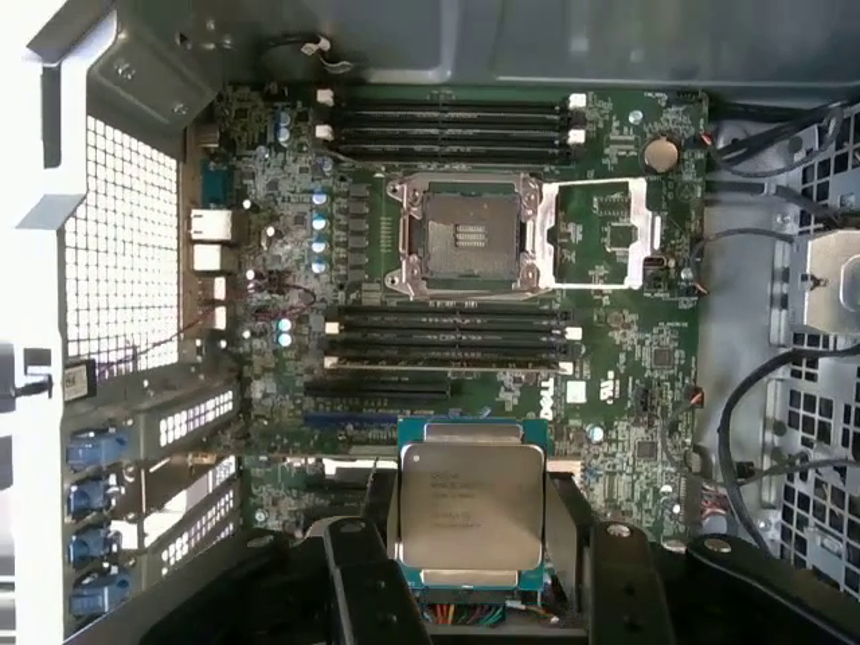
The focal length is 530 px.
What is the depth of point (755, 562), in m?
0.099
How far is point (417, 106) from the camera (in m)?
0.320
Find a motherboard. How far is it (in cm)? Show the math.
Position in the image: (458, 251)
Edge pixels: (236, 302), (697, 316)
Size in the image = sqrt((697 - 236)**2 + (316 - 302)**2) = 461 px
Physical size ~ 28.6 cm
Depth = focal length * physical size / size in the image = 530 * 28.6 / 461 = 32.9 cm
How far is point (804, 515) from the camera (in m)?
0.321
